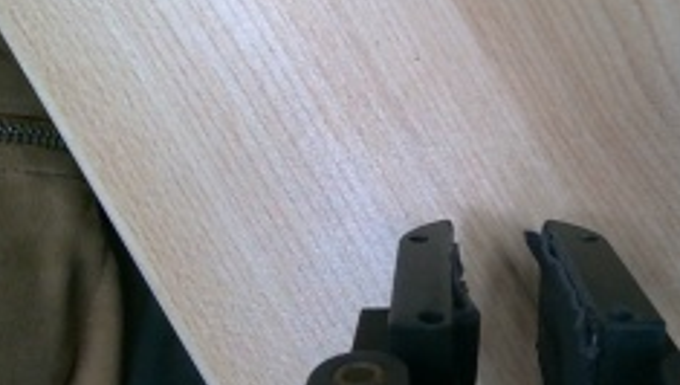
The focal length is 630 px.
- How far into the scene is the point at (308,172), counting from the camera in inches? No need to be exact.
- 5 in.
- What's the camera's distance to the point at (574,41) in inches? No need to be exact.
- 4 in.
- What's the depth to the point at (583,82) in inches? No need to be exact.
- 4 in.
